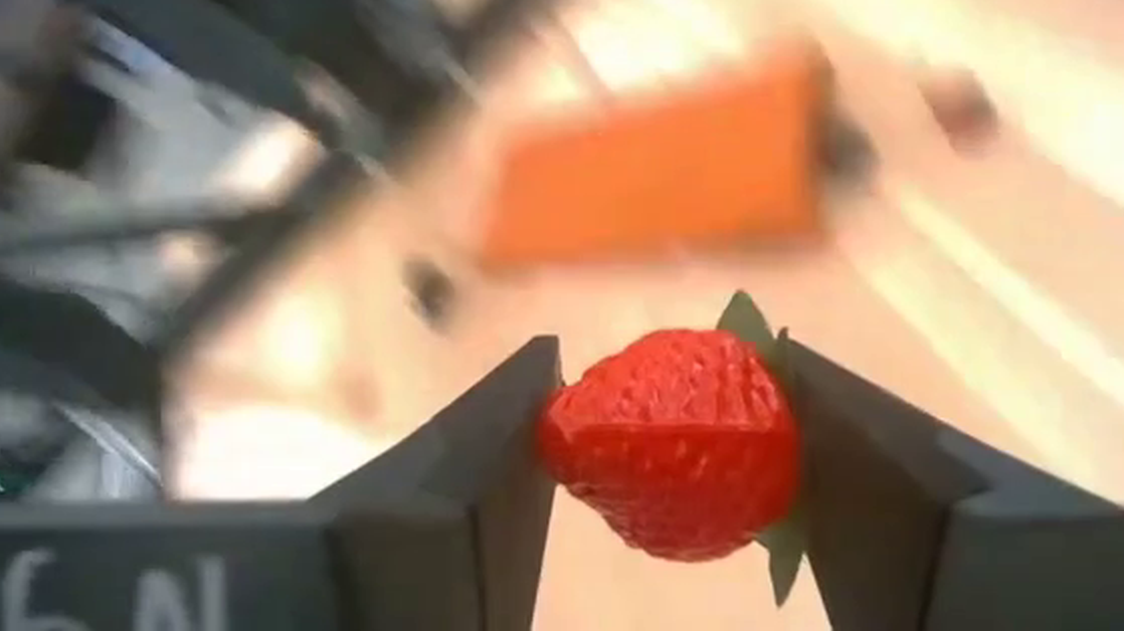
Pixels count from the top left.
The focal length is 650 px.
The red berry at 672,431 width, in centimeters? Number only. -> 2.8
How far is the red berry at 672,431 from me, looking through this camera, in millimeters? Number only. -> 78
